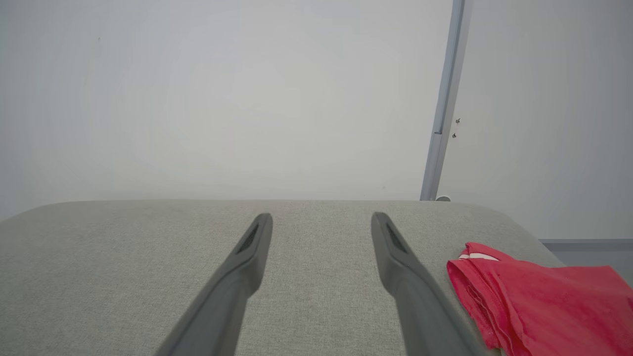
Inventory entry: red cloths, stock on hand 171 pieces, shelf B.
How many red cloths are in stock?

The inventory lists 171 pieces in stock.

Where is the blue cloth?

The cloth is red, not blue, and it lies at the right side of the grey surface.

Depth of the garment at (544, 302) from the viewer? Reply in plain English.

From the lens, the garment at (544, 302) is about 23.3 cm away.

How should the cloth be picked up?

Pinch a raised fold between the fingers and lift it slowly so it doesn't slip.

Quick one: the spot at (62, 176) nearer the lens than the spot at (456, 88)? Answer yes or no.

no

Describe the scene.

Two grey gripper fingers reach over a grey, textured surface. A folded red cloth with a bit of white showing lies at the right. Behind is a plain pale wall with a tall metallic strip.

